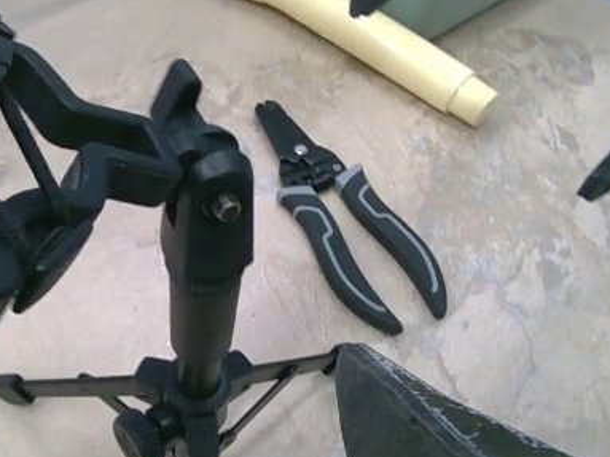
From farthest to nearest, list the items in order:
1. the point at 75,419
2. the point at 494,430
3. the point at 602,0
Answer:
the point at 602,0 → the point at 75,419 → the point at 494,430

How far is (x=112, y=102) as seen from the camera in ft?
1.440

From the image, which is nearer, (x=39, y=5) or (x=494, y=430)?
(x=494, y=430)

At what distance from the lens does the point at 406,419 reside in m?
0.106

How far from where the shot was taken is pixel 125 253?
367 mm

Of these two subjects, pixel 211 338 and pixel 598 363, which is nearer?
pixel 211 338

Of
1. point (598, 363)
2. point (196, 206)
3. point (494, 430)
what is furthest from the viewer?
point (598, 363)

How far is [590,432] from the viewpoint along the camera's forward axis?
348 mm

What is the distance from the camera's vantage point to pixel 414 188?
42.9 centimetres

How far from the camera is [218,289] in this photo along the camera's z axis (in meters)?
0.173

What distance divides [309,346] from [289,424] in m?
0.044

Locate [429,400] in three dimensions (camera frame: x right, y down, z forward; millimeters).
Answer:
(19, 27, 110)

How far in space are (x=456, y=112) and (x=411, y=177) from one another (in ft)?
0.200

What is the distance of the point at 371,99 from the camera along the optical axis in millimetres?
475

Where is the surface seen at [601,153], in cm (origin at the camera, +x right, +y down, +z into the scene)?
(18.4, -4.7, 47.4)

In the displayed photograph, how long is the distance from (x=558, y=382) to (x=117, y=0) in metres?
0.394

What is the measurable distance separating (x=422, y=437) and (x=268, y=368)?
0.171 metres

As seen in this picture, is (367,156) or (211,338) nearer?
(211,338)

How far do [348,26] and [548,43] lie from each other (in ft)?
0.526

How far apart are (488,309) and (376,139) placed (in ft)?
0.431

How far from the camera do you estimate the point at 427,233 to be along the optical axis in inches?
16.10

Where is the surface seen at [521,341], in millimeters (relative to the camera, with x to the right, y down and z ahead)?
(108, 58, 373)

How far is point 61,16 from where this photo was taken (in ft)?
1.604
